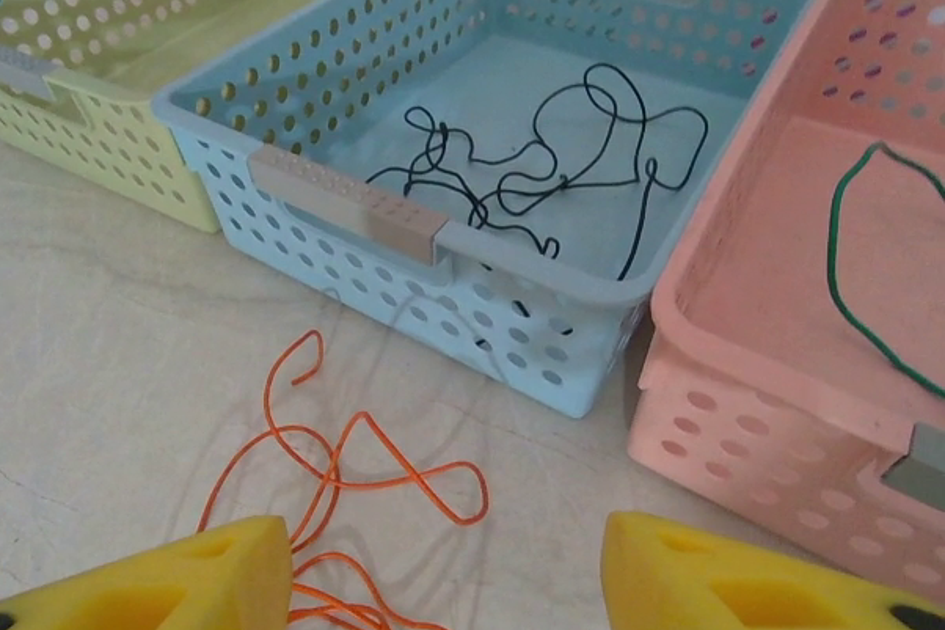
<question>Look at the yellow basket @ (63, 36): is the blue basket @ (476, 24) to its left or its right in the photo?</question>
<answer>right</answer>
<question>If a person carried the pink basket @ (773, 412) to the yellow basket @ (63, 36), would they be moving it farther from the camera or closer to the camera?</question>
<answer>farther</answer>
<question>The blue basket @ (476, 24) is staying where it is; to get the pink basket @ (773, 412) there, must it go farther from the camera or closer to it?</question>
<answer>farther</answer>
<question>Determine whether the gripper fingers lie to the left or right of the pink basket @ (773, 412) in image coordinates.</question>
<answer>left</answer>
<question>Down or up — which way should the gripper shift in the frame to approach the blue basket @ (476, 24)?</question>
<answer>up</answer>
